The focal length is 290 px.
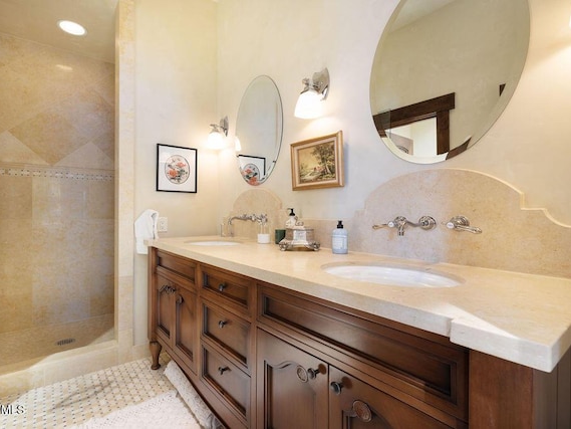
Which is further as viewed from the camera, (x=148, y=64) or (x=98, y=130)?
(x=98, y=130)

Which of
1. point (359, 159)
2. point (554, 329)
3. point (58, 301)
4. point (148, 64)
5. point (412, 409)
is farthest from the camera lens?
point (58, 301)

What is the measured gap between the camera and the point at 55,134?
2.50m

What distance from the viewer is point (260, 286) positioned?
3.24ft

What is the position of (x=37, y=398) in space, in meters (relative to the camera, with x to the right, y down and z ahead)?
(-1.39, 1.03, 1.57)

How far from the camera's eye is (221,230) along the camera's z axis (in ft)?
7.82

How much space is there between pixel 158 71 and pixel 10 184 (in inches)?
61.5

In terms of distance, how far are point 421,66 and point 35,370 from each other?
8.42 feet

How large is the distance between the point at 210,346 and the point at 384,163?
1.11 m

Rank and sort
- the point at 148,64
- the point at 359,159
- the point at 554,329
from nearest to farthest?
1. the point at 554,329
2. the point at 359,159
3. the point at 148,64

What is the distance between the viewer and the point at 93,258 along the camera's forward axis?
8.85ft

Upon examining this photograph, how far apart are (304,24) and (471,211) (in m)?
1.36

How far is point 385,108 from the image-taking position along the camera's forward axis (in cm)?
131

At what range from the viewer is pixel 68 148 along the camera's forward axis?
8.40ft

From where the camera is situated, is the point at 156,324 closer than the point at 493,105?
No

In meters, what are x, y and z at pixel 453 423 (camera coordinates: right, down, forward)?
(0.30, 0.37, 0.54)

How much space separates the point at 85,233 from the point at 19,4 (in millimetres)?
1792

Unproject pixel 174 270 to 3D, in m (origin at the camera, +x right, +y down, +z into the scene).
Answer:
(-0.63, 0.32, 1.62)

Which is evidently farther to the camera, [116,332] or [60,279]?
[60,279]

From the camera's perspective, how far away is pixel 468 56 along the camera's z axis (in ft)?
3.50

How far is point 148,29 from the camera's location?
208 centimetres

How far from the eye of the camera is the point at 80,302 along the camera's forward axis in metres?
2.62

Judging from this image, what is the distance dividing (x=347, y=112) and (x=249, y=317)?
106 centimetres
